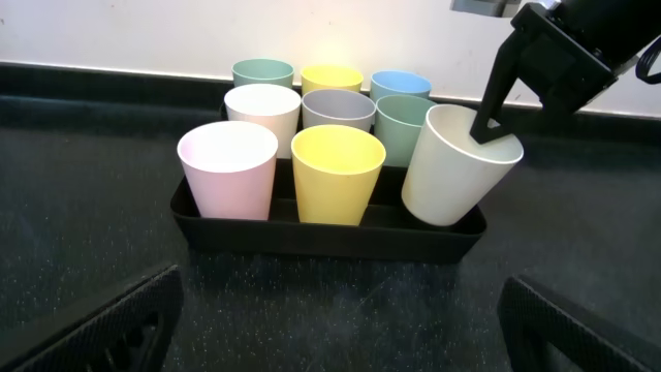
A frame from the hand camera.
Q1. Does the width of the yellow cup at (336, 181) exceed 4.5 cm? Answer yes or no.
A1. yes

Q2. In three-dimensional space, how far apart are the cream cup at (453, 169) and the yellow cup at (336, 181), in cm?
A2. That's roughly 8.6 cm.

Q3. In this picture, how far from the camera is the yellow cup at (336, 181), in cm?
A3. It's about 24.7 cm away.

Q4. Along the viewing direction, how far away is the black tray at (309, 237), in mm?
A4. That's 273 mm.

